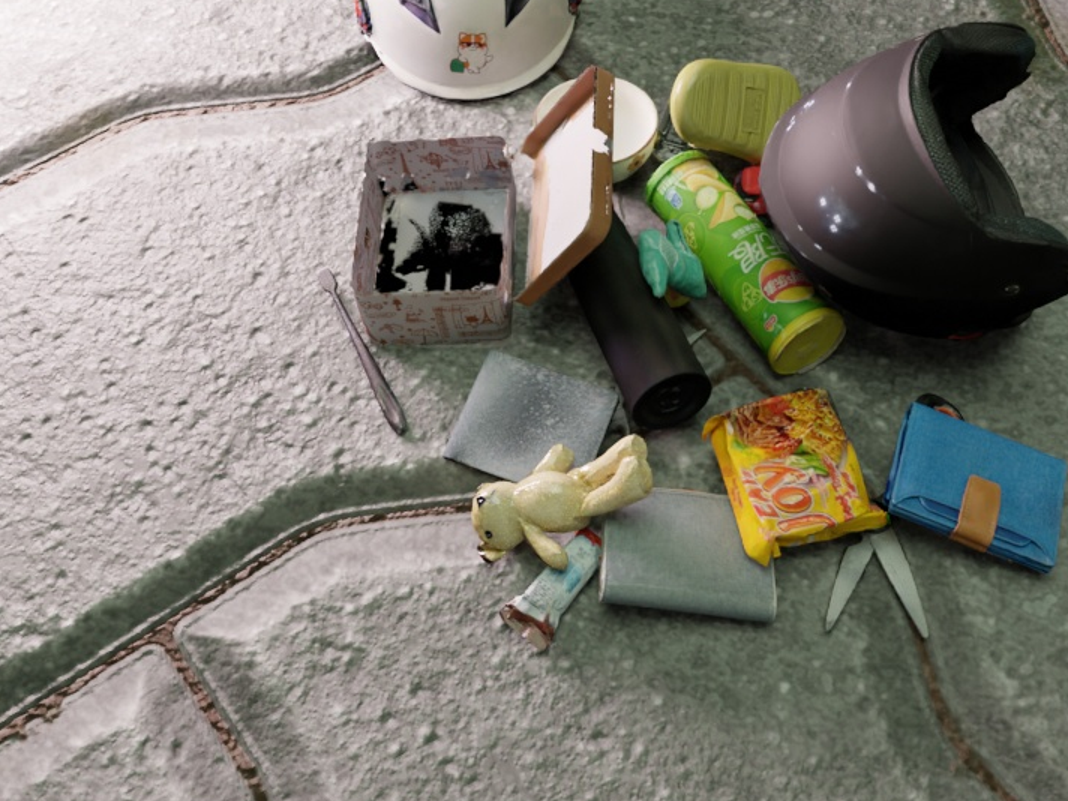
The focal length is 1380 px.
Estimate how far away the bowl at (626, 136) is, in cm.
127.1
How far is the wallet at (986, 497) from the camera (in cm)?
105.2
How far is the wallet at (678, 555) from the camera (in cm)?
103.2
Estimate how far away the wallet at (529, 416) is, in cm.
109.8
